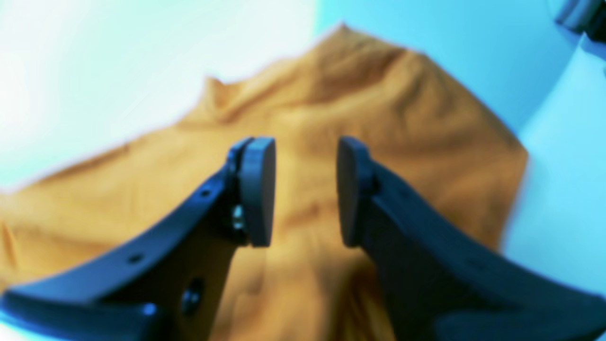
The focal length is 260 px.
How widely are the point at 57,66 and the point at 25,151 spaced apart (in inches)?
3.50

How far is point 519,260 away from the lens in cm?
16.2

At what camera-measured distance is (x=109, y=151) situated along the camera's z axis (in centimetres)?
22.7

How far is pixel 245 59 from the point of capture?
0.736 feet

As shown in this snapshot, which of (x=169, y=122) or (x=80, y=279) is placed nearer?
(x=80, y=279)

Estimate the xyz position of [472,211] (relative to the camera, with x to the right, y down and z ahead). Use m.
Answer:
(0.112, 0.027, 0.172)

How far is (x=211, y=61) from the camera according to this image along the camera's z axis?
9.02 inches

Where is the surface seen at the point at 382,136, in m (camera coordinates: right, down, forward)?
(0.059, -0.026, 0.194)

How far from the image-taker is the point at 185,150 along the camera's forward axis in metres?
0.22

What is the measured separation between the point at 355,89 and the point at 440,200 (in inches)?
4.07

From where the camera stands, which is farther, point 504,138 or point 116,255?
point 504,138

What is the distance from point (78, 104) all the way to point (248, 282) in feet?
0.76

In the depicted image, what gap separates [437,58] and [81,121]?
1.025 ft

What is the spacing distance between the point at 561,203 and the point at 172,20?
34.4 cm

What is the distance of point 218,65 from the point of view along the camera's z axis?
0.23m

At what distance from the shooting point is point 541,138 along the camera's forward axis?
176 mm

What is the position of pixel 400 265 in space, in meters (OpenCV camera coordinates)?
(0.025, 0.025, 0.068)

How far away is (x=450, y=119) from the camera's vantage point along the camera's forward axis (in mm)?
188

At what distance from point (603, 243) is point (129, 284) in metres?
0.24

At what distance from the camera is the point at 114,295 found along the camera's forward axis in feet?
0.15

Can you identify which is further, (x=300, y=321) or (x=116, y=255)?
(x=300, y=321)
